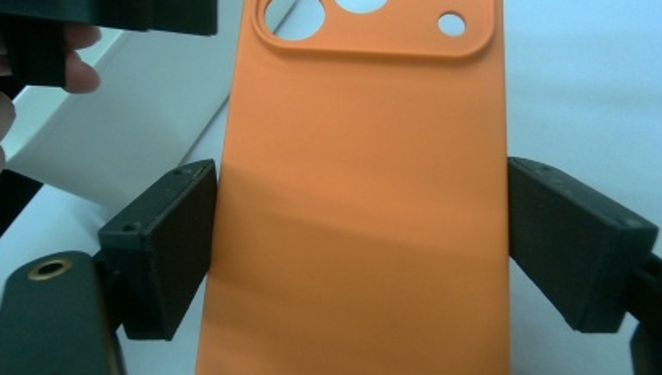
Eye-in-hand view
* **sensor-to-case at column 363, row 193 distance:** 0.082 m
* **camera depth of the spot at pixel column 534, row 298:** 0.135 m
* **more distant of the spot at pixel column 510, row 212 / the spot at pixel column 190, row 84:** The spot at pixel column 190, row 84
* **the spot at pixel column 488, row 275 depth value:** 0.079 m
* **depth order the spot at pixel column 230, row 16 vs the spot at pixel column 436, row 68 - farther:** The spot at pixel column 230, row 16
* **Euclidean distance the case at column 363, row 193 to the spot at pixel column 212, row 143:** 0.238 m
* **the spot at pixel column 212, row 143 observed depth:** 0.292 m
